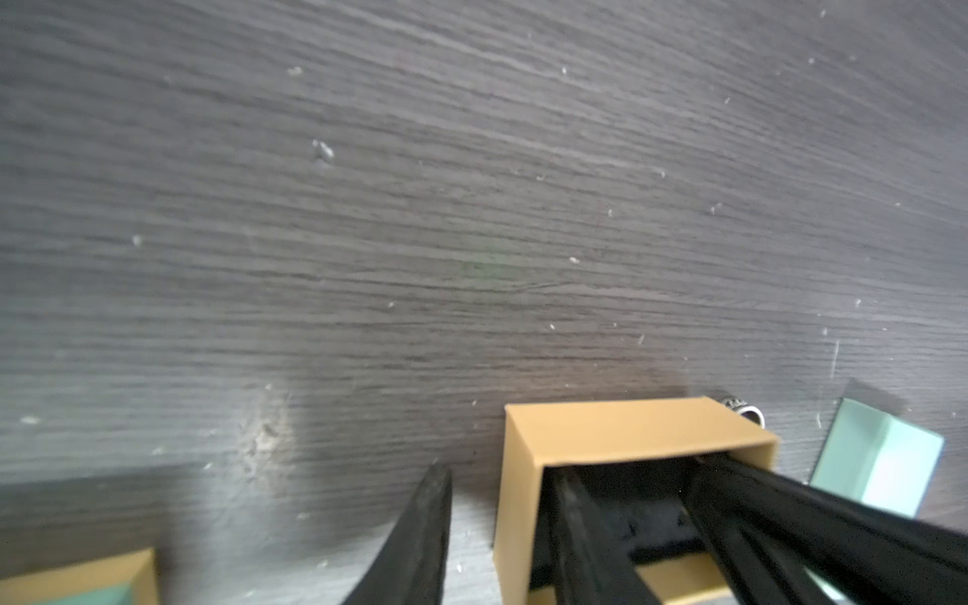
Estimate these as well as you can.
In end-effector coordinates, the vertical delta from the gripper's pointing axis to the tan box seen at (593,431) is 18 millimetres up.
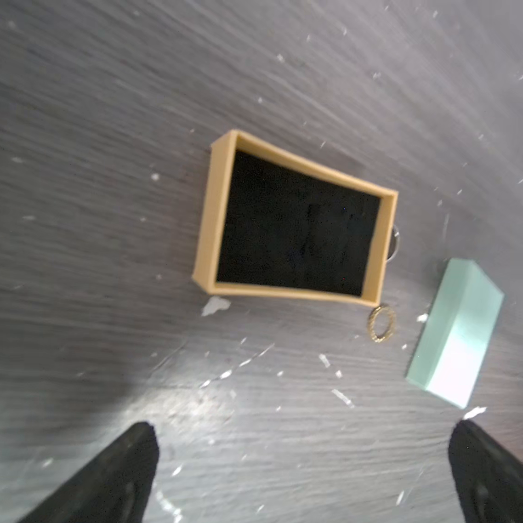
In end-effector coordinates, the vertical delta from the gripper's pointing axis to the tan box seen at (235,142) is 75 millimetres up.
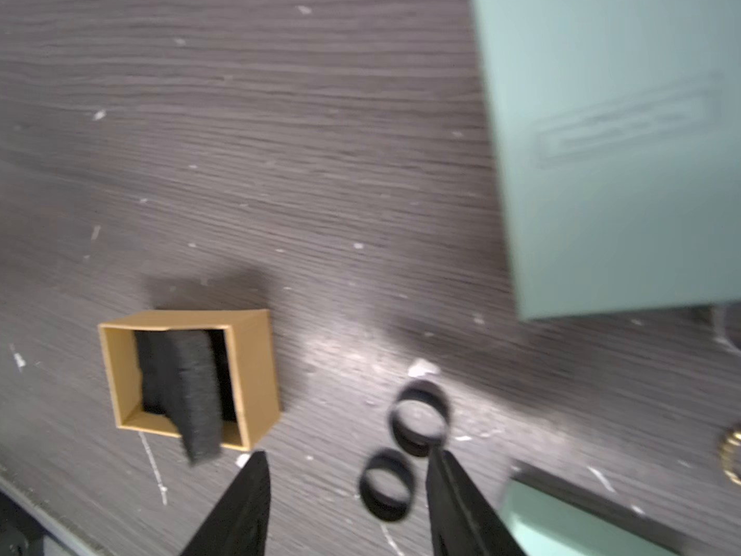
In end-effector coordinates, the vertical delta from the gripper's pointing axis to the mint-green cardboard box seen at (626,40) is 95 millimetres up.
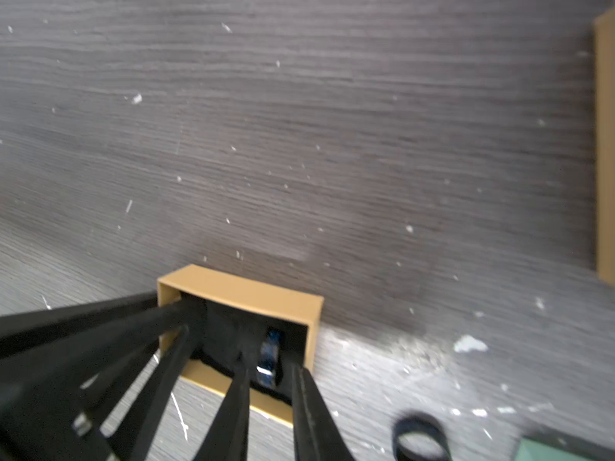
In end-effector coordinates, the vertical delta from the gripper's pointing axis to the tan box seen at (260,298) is 11 millimetres up.
